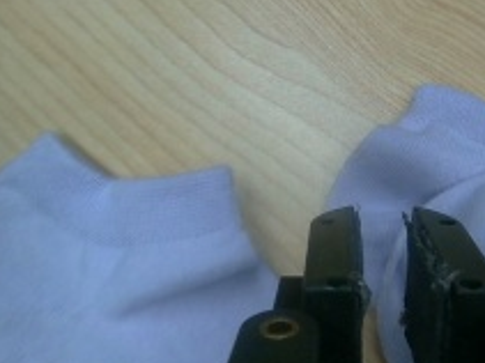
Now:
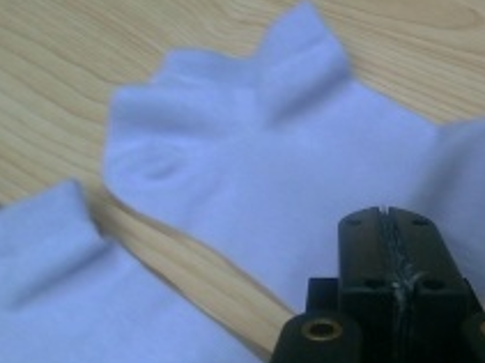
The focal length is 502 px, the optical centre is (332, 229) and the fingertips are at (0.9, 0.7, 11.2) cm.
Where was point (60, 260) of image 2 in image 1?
[196, 274]
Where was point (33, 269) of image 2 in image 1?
[155, 277]
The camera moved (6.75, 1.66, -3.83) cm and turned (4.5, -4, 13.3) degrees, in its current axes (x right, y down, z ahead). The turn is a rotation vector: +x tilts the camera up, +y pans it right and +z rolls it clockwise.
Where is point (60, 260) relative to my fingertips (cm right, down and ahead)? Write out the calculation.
Same point in image 1: (196, 274)
Lens distortion: small
Corrected for the turn = (196, 274) rotated by (-4.5, 4, -13.3) degrees = (250, 339)
Shift in x = 250 - 60 = 190 px
Pixels from centre = 250 - 332 = -82 px
Depth = (focal length × move right - pixels from centre × move ahead) / shift = (502 × 6.75 - (-82) × (-3.83)) / 190 = (3388.5 - 314.06) / 190 = 3074.44 / 190 = 16.2 cm
Right of the camera = (x - centre x) × depth / focal length = (60 - 332) × 16.2 / 502 = -8.8 cm
Down from the camera = (y - centre y) × depth / focal length = (260 - 229) × 16.2 / 502 = 1.0 cm
Offset = (right, down, depth) - fingertips = (-8.8, 1.0, 16.2) - (0.9, 0.7, 11.2) = (-9.7, 0.3, 5.0) cm
Between the fingers? no
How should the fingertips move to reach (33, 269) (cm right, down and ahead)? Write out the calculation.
Same point in image 1: (155, 277)
Lens distortion: small
Corrected for the turn = (155, 277) rotated by (-4.5, 4, -13.3) degrees = (211, 351)
Shift in x = 211 - 33 = 178 px
Pixels from centre = 211 - 332 = -121 px
Depth = (focal length × move right - pixels from centre × move ahead) / shift = (502 × 6.75 - (-121) × (-3.83)) / 178 = (3388.5 - 463.43) / 178 = 2925.07 / 178 = 16.4 cm
Right of the camera = (x - centre x) × depth / focal length = (33 - 332) × 16.4 / 502 = -9.8 cm
Down from the camera = (y - centre y) × depth / focal length = (269 - 229) × 16.4 / 502 = 1.3 cm
Offset = (right, down, depth) - fingertips = (-9.8, 1.3, 16.4) - (0.9, 0.7, 11.2) = (-10.7, 0.6, 5.2) cm
Between the fingers? no
